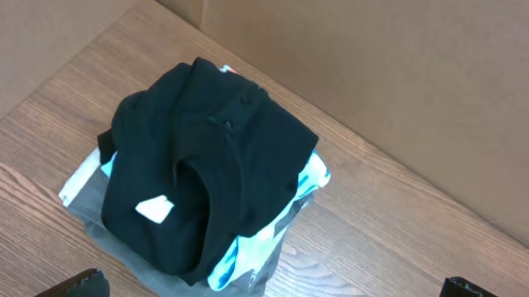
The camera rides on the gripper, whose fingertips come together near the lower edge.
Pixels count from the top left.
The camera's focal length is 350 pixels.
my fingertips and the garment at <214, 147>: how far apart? Looks like 0.262m.
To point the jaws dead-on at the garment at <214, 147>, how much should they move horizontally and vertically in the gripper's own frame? It's 0.061m to the left and 0.063m down in the gripper's frame.
